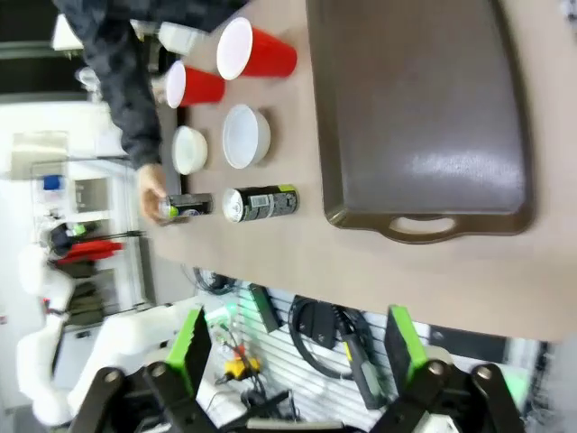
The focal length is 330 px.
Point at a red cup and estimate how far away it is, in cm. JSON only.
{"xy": [247, 51], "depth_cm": 46.0}
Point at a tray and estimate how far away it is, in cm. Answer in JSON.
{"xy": [424, 135], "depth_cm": 36.3}
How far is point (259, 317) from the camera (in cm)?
91.6
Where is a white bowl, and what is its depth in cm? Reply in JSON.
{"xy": [237, 137], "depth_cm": 62.1}
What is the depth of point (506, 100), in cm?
28.2
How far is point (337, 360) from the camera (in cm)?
70.9
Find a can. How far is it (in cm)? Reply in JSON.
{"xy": [267, 202], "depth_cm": 49.2}
